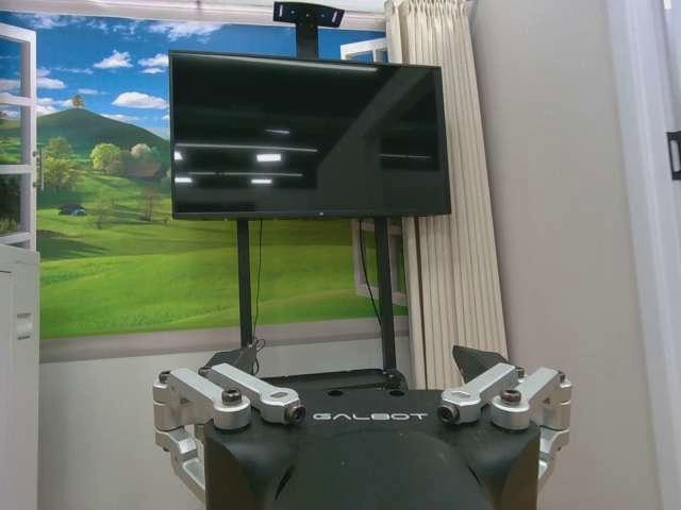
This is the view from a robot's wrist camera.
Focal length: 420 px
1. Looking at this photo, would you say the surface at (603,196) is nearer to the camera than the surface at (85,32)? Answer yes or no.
Yes
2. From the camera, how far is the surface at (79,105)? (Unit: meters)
1.54
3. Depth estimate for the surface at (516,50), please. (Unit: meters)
1.48
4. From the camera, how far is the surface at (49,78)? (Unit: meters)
1.53
